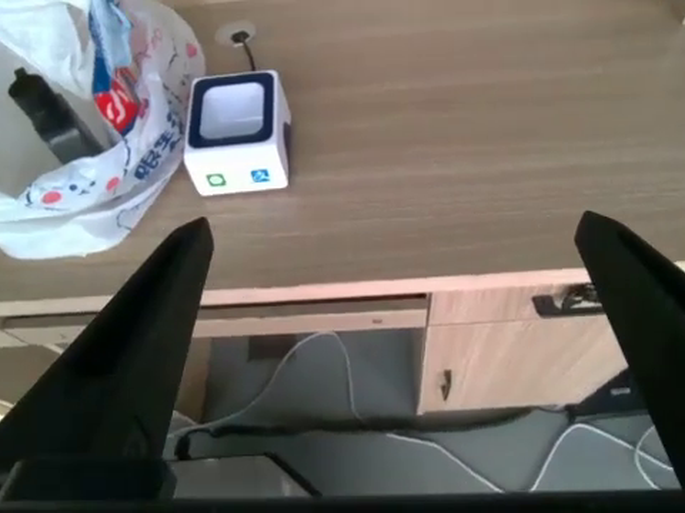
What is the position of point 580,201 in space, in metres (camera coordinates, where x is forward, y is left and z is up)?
(0.446, -0.231, 0.053)

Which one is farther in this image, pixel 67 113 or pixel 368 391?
pixel 368 391

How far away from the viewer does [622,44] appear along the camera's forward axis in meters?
0.56

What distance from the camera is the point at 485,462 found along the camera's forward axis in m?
1.01

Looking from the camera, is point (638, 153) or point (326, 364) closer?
point (638, 153)

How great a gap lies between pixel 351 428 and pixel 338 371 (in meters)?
0.13

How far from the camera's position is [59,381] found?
0.08 meters

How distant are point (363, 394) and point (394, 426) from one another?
10.1 centimetres

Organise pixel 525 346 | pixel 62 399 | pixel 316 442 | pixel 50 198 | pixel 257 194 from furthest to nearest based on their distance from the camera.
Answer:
pixel 316 442 → pixel 525 346 → pixel 257 194 → pixel 50 198 → pixel 62 399

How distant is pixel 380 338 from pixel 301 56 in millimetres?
715

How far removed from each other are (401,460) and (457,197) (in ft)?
2.42

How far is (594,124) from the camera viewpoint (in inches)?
19.44

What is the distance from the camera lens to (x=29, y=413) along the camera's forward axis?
71mm

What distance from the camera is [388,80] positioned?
0.56 meters

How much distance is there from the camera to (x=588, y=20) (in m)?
0.58

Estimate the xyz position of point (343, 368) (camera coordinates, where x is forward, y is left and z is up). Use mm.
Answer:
(1102, -3, -265)

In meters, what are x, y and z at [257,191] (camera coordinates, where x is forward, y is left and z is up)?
(0.492, 0.088, 0.067)

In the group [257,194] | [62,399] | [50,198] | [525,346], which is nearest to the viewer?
[62,399]

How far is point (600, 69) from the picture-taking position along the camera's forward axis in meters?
0.54

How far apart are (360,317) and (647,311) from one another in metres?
0.43

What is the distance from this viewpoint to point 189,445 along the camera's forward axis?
41.62 inches

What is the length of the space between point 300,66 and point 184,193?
0.749 ft

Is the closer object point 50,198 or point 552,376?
point 50,198
